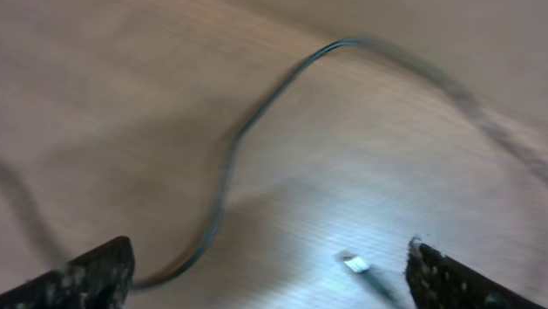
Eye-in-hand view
### How far do you reckon the point at (x=305, y=152) is from the wood-grain table at (x=100, y=101)? Roughly is fine.
18 cm

### i need the depth for the wood-grain table at (x=100, y=101)
Roughly is fine.
23 cm

### Camera distance of the small pale plug at (x=354, y=264)? Roughly is fine.
22 cm

### quick q: the point at (x=10, y=161) under 52 cm from the cam?
Yes

### From the camera, how far is the point at (x=499, y=220)? Roughly is fine.
24 cm

### How much distance lies between the small pale plug at (x=354, y=264) and the point at (x=125, y=219), point to point? Roughly is fine.
18 cm

### From this vantage point, how far off is the point at (x=305, y=152)? Roughly is fine.
24 cm

